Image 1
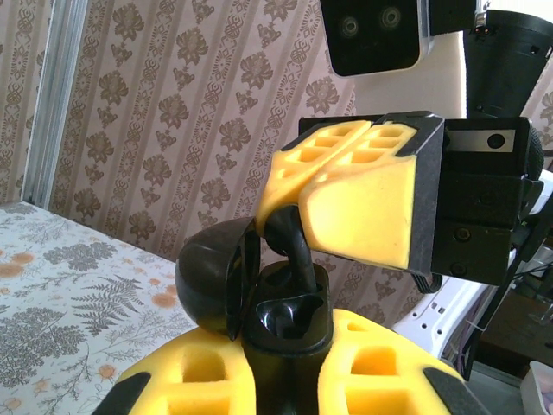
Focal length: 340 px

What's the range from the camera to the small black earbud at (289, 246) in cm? 9.1
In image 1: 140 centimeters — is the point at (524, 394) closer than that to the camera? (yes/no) yes
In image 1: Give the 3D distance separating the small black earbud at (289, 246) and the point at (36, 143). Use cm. 85.1
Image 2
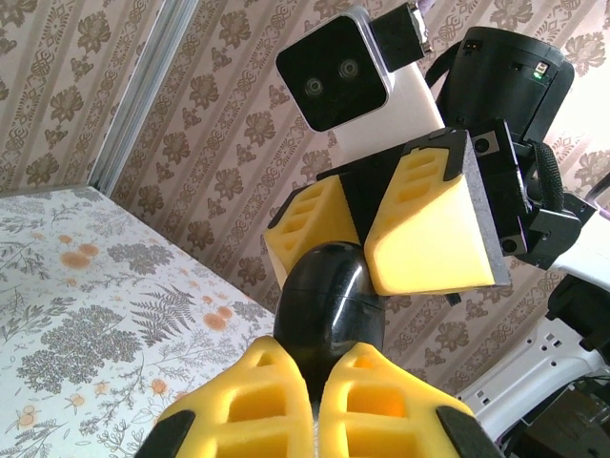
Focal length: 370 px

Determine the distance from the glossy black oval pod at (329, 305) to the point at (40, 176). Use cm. 80.9
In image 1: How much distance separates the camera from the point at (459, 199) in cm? 13.9
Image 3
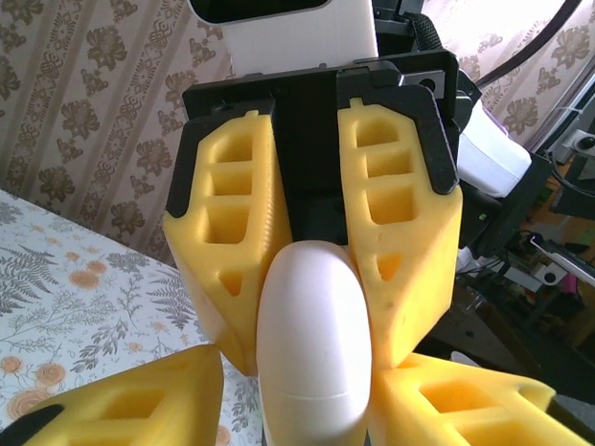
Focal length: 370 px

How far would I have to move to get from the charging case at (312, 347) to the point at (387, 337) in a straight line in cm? 1.6
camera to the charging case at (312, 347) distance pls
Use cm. 6.1
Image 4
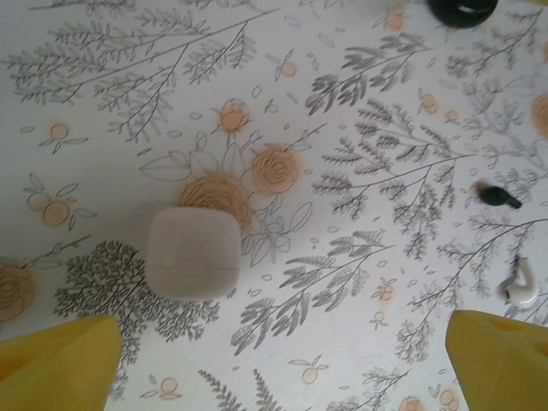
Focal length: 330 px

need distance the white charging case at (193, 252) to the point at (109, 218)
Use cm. 5.0
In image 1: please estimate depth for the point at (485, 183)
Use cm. 13.4
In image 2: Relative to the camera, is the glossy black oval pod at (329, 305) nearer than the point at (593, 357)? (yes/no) yes
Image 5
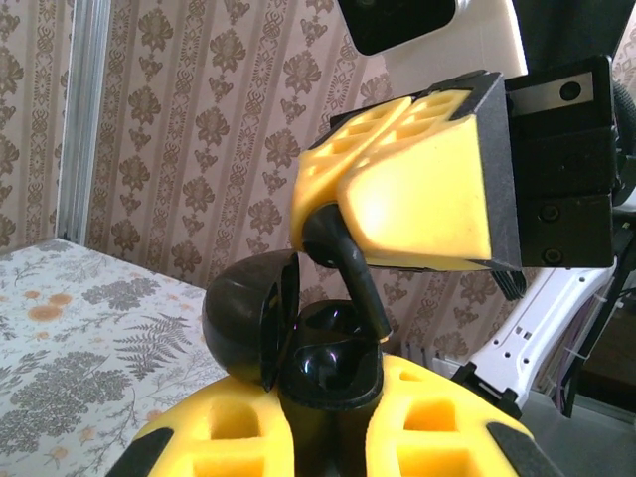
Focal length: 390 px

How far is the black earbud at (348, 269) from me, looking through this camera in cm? 8.2
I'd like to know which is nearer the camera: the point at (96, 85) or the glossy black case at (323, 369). glossy black case at (323, 369)
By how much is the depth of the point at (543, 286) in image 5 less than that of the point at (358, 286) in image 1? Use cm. 31.5
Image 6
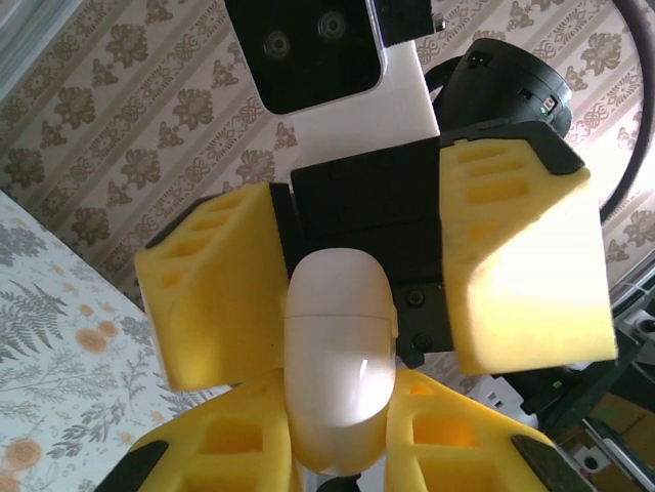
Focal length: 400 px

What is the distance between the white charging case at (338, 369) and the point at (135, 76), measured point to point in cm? 72.7
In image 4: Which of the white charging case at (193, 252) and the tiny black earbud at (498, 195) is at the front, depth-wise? white charging case
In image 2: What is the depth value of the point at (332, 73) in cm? 16.5
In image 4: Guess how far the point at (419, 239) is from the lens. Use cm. 20.9
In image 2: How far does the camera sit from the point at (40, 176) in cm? 69.9
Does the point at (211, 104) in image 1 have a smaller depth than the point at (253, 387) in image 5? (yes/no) no
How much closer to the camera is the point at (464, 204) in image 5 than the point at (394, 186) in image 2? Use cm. 3.7
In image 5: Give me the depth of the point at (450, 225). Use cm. 8.8
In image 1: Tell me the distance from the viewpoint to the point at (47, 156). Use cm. 75.2
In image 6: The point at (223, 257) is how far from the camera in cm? 8.7
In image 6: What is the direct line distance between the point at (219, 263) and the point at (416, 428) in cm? 5.0
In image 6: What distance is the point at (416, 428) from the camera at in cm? 6.8
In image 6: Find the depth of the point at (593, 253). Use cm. 6.4
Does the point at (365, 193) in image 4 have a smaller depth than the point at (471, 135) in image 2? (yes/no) no
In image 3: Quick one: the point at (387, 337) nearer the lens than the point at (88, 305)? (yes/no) yes
